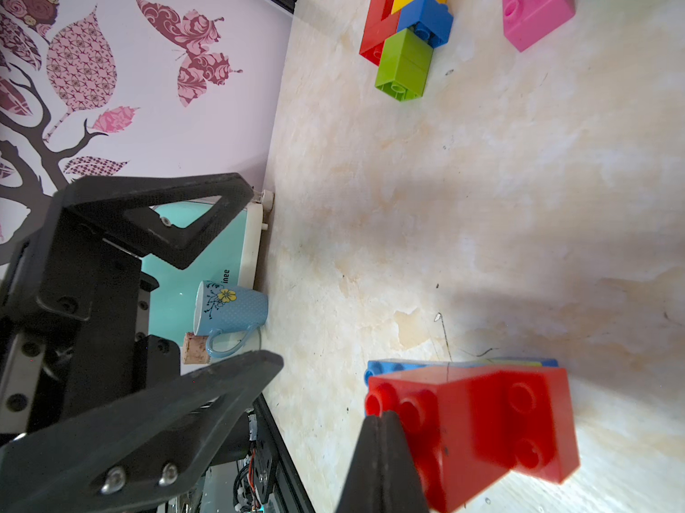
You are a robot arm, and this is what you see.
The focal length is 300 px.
> fingertips to the blue brick at <424, 23> under 65 centimeters?
yep
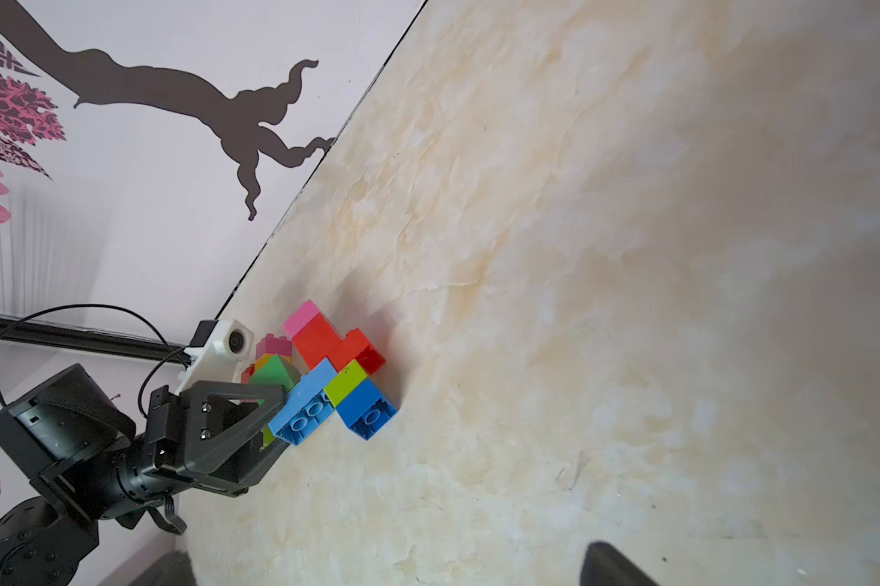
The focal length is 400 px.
> fingertips to the green brick at <352, 374> under 9.6 centimeters?
nope
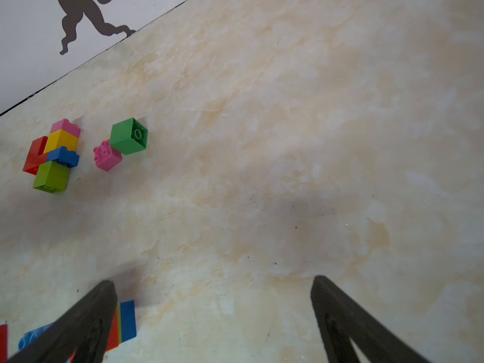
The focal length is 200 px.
> fingertips to the pink brick at <107, 155> under 10 centimeters?
nope
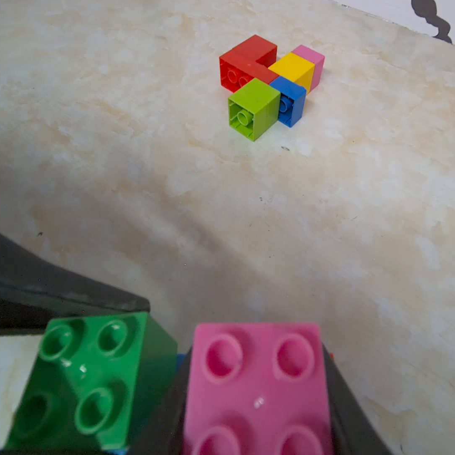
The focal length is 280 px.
> fingertips to the green brick at <105, 365> under 2 centimeters?
nope
